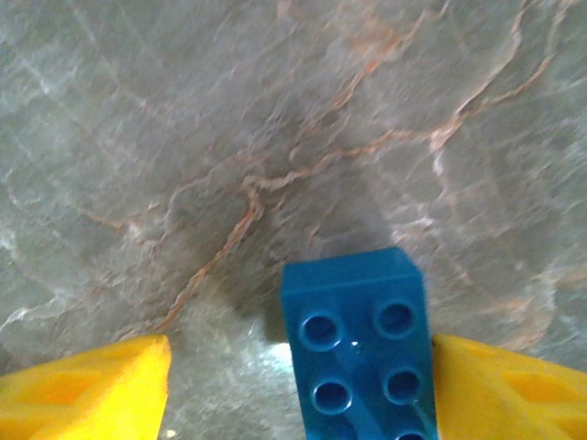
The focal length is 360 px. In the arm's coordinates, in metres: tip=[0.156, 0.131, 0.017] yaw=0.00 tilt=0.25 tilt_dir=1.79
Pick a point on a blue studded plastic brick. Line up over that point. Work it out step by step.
Blue studded plastic brick: at (355, 307)
Spot straight below the gripper: (298, 351)
Offset right in the image: about 0.013 m
Offset up in the image: about 0.017 m
Image right, in the arm's axes = (cos(yaw), sin(yaw)) = (cos(0.00), sin(0.00)) = (1.000, 0.000)
Image up, in the arm's axes = (-sin(yaw), cos(yaw)) = (0.000, 1.000)
Move = offset right * image right + offset up * image up = 0.013 * (1.000, 0.000) + 0.017 * (0.000, 1.000) = (0.013, 0.017) m
Target = tip + move = (0.156, 0.131) + (0.013, 0.017) = (0.169, 0.148) m
Distance to move = sqrt(0.013^2 + 0.017^2) = 0.021 m
Lined up before moving (within 0.02 m)? 0.021 >= 0.02, so no
